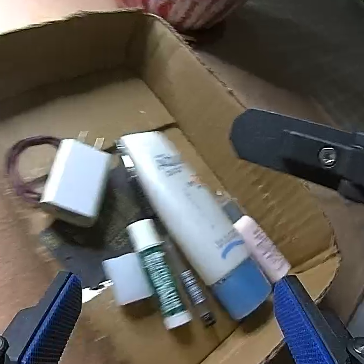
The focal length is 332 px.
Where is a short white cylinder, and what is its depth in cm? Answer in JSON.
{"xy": [128, 279], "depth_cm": 19.5}
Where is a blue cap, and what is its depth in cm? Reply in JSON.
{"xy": [243, 290], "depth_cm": 20.0}
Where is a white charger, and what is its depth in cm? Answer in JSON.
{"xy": [74, 182], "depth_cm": 19.8}
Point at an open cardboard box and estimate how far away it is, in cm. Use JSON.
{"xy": [290, 193], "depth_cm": 23.9}
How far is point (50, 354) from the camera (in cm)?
8.2
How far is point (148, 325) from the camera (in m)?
0.198
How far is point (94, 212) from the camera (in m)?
0.197
